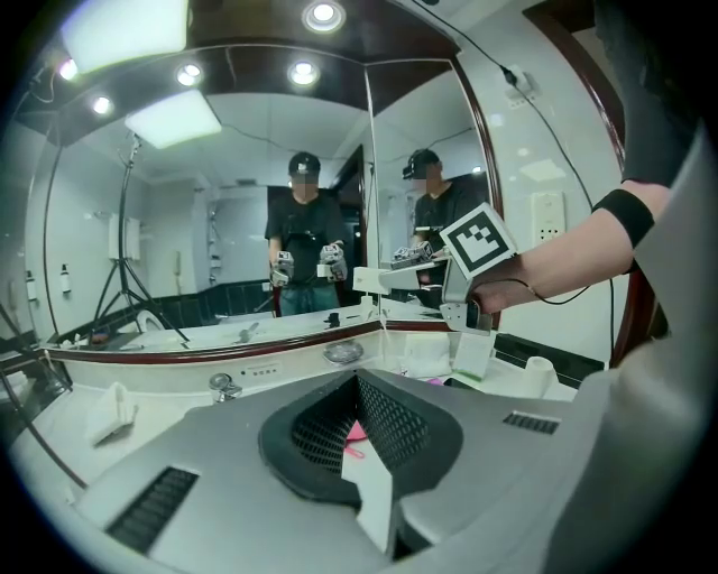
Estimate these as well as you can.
How far is point column 242, row 259 from where the picture was taken?
[A] 2.028 m
[B] 1.298 m
[A]

Between point column 336, row 163 and point column 286, row 290, what's closest to the camera?
[A] point column 336, row 163
[B] point column 286, row 290
[B]

Estimate the camera's range to point column 484, row 294.
[A] 0.185 m
[B] 0.292 m
[A]

How far away from the viewer does point column 265, row 389 sit?
[A] 0.378 m
[B] 0.209 m
[C] 0.116 m
[D] 0.064 m
[A]

What depth does the camera see point column 293, row 132 at?
[A] 1.930 m
[B] 0.294 m
[C] 0.550 m
[D] 1.030 m
[D]

Please estimate how far point column 242, row 259 lies from point column 286, row 290.
[A] 1.528 m
[B] 0.951 m
[C] 2.455 m
[A]

From where this photo was taken, how far away is point column 286, row 298?
[A] 1.998 m
[B] 3.927 m
[C] 1.017 m
[D] 7.719 m
[C]

Estimate the distance that separates point column 286, row 298 and point column 484, row 294.
[A] 1.025 m
[B] 0.497 m
[C] 0.240 m
[A]

